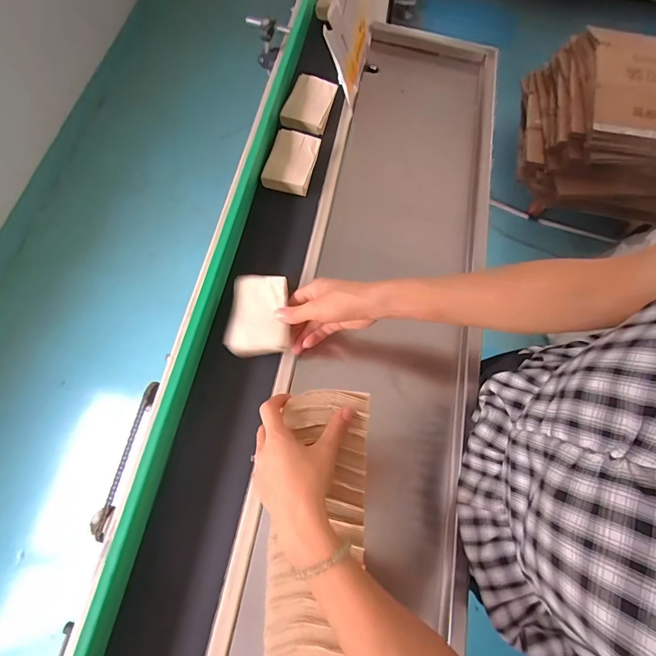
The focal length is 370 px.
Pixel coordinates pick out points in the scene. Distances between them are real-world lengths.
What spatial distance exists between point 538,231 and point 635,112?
509 millimetres

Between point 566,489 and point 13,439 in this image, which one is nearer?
point 566,489

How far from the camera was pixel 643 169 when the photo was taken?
134.1 cm

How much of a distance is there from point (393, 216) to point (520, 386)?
67.8 cm

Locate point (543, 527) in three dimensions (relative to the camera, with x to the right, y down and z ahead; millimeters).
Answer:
(142, 132, 247)

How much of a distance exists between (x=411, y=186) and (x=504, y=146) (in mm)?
1079

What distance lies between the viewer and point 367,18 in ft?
2.388

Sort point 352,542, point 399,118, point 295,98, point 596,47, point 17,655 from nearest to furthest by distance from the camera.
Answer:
point 352,542 → point 295,98 → point 399,118 → point 17,655 → point 596,47

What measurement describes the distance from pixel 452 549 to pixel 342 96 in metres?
0.737

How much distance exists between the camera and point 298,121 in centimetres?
64.9

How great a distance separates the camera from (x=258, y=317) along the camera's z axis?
1.593 feet

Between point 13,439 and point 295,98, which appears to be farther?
point 13,439

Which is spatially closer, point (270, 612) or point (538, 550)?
point (538, 550)

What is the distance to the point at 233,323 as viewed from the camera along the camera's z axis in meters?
0.487

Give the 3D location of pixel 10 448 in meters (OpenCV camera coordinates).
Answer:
(-1.208, 0.456, 1.425)

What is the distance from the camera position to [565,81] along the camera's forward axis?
1.423 m

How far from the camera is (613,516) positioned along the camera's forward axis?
0.208 metres

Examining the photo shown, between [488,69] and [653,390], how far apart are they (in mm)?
806

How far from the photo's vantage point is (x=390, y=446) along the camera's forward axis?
0.821 meters

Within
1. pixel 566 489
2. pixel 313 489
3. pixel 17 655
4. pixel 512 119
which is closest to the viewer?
pixel 566 489

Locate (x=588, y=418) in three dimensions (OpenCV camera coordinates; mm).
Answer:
(168, 58, 241)

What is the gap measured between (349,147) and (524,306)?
58.3 cm

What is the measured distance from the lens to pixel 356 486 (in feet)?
1.325
